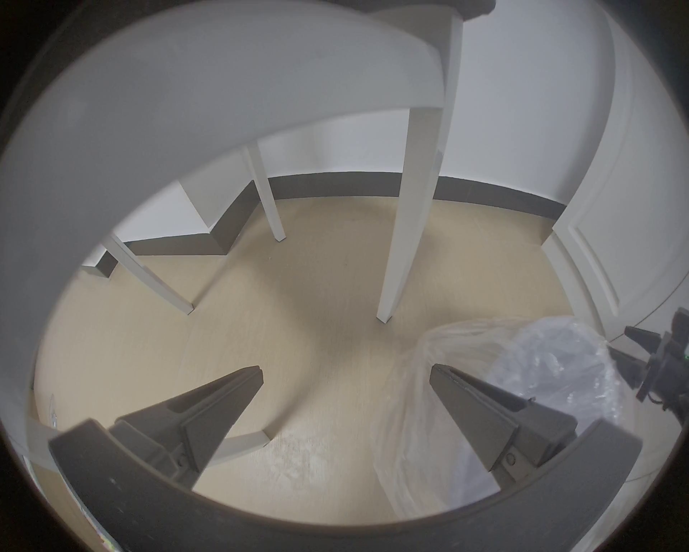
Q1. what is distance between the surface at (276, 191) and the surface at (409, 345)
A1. 0.663 metres

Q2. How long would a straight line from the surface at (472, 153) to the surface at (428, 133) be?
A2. 0.583 metres

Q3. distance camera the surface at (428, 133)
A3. 0.101 metres

